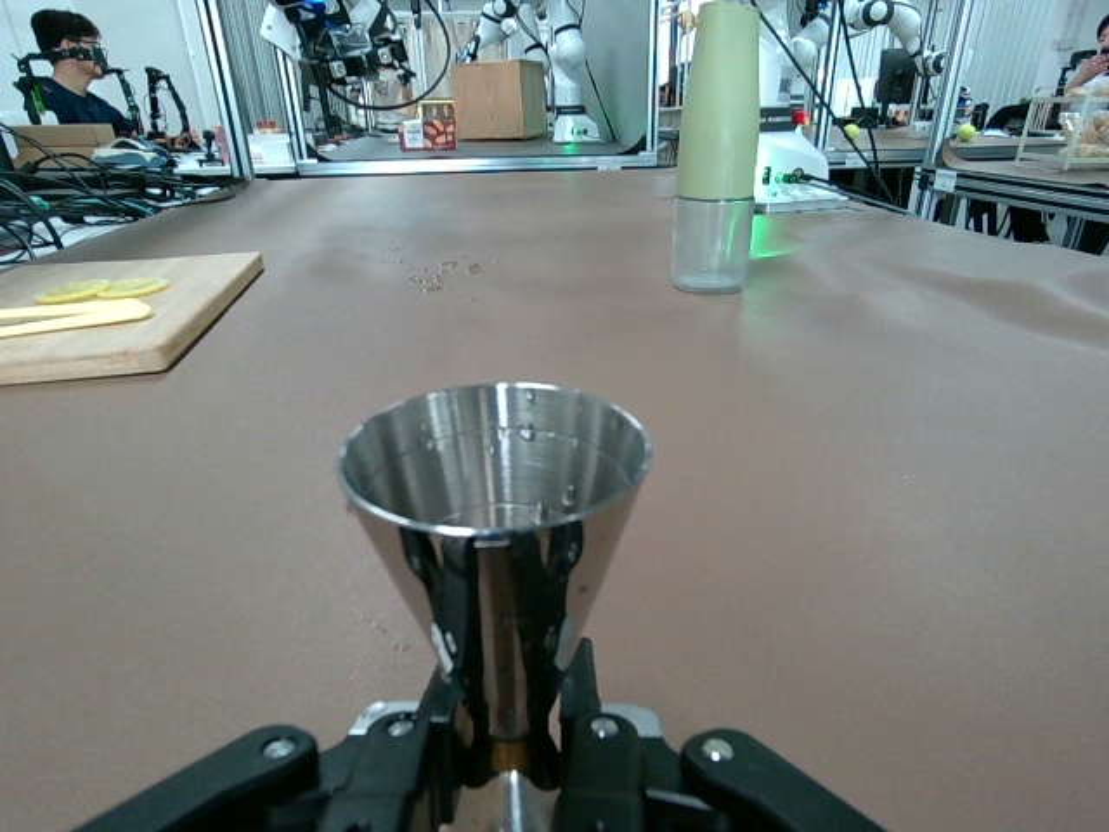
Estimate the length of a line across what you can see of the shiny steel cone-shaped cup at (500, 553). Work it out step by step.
Real size ≈ 3.9 cm
Opposite edges: (407, 604), (642, 477)
Size in pixels = √((642 − 407)² + (604 − 477)²) = 267 px
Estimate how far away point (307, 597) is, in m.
0.25
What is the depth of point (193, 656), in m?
0.22
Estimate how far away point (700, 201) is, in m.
0.60
